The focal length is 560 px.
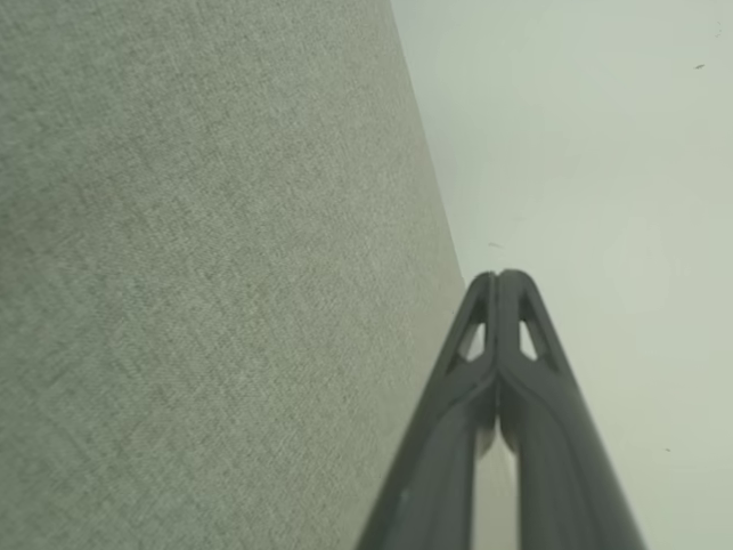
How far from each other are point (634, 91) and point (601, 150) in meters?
0.059

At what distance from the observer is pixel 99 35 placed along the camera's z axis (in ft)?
0.609

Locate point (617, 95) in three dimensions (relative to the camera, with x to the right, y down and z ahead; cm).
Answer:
(22.1, -16.2, 45.4)

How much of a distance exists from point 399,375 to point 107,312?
0.218 meters

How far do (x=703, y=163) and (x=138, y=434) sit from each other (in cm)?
48.8

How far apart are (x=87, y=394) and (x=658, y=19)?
1.547 feet

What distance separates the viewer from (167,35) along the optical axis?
8.30 inches

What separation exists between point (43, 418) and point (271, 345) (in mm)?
96

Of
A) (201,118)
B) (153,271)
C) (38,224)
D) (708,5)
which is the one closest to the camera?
(38,224)

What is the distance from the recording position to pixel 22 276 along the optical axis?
0.524 ft

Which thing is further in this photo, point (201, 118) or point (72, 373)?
point (201, 118)

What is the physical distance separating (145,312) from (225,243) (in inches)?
1.81

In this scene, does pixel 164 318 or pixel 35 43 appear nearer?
pixel 35 43

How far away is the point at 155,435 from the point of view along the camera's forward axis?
190mm

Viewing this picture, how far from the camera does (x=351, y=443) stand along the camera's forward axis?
30.2 centimetres

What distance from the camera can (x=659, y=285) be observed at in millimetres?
527

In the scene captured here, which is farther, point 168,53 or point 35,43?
point 168,53

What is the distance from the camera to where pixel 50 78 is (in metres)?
0.170

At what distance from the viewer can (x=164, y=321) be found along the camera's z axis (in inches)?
7.77

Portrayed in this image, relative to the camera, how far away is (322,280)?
0.289 metres

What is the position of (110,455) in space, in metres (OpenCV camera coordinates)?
(-0.072, 0.052, 0.176)

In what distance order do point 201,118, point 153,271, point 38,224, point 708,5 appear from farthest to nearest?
1. point 708,5
2. point 201,118
3. point 153,271
4. point 38,224

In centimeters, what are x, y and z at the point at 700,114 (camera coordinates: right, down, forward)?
(29.4, -14.4, 43.6)
